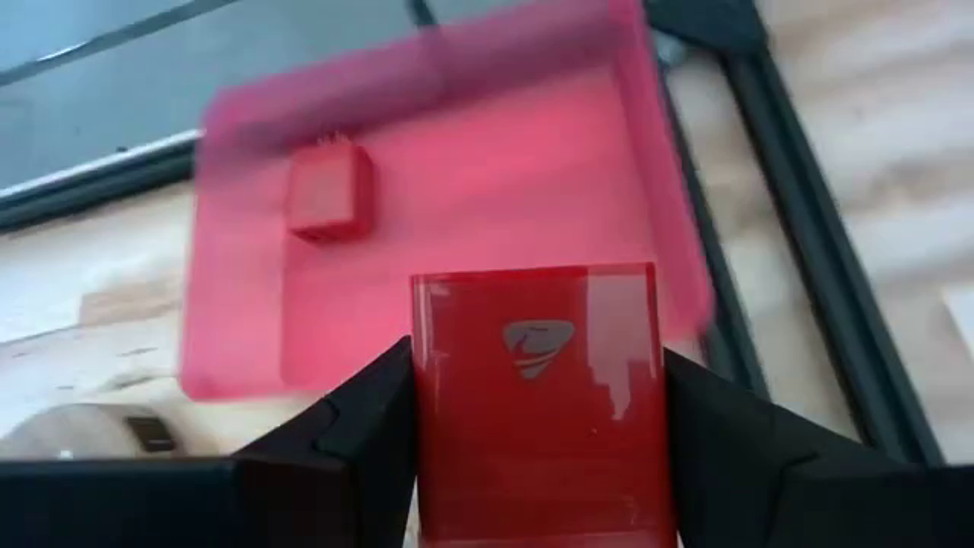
How far apart are the jaw tips and the flat red rectangle? Measure in centimetres. Answer: Roughly 2.4 cm.
how far left or right do the fingers have to go to be in line with the red tray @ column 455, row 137
Measure in centimetres. Answer: Best guess: 3.2 cm left.
Is the gripper going to be short of the red tray even after moving 18 cm in the direction it points? Answer: yes
